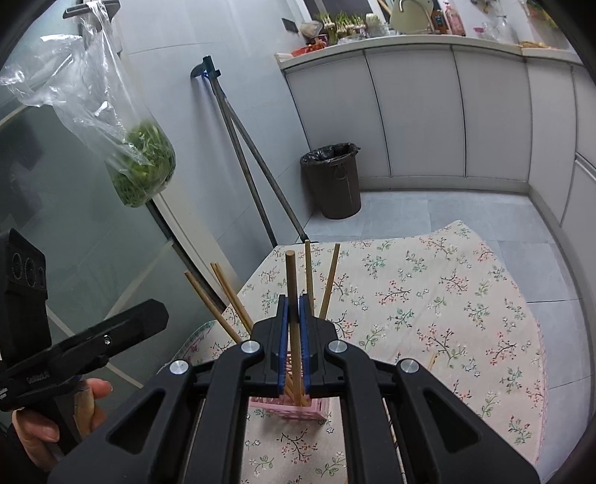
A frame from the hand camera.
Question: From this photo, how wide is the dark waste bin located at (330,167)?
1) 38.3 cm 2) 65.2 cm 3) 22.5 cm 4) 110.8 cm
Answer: 3

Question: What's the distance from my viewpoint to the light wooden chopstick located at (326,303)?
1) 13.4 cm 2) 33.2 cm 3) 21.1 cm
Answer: 3

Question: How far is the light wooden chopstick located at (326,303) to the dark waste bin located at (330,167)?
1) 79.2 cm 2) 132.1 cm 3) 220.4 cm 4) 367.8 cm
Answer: 1

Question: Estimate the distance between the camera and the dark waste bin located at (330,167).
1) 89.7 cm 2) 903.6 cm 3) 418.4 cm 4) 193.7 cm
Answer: 1

